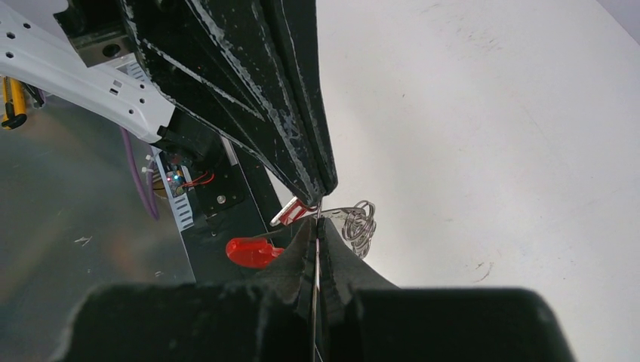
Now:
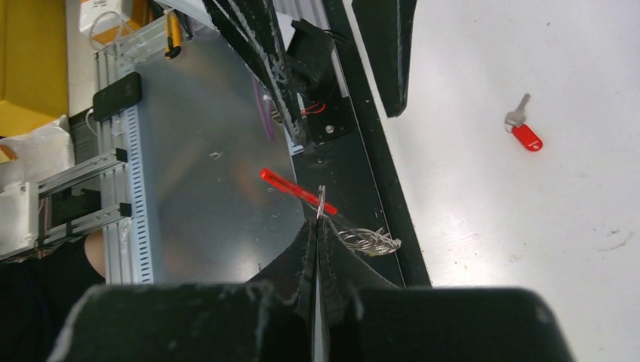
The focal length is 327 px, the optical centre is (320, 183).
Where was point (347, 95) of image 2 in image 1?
[236, 162]
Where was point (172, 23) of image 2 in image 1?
[12, 87]
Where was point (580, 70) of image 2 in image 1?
[432, 132]
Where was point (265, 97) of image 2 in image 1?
[144, 169]
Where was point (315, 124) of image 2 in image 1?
[205, 196]
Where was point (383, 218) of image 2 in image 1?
hidden
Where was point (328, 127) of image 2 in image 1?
[219, 197]
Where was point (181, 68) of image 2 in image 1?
[28, 139]
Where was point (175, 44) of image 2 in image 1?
[18, 111]
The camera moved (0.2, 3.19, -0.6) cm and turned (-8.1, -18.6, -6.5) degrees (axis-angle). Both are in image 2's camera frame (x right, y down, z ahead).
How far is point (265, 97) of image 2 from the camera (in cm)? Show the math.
In image 1: (144, 169)
Lens distortion: small
With the camera's turn undone = (144, 169) rotated by (8.1, 18.6, 6.5) degrees = (267, 113)
Shift in y = 113 - 97 = 16 px
Pixels from centre = 113 - 183 = -70 px
Depth = (focal length · move down - pixels from centre · move ahead) / shift = (327 · 3.19 - (-70) · (-0.6)) / 16 = (1043.13 - 42) / 16 = 1001.13 / 16 = 62.6 cm
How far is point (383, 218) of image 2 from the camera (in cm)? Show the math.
In image 1: hidden, so can't triangulate
Depth by eye ≈ 50.3 cm
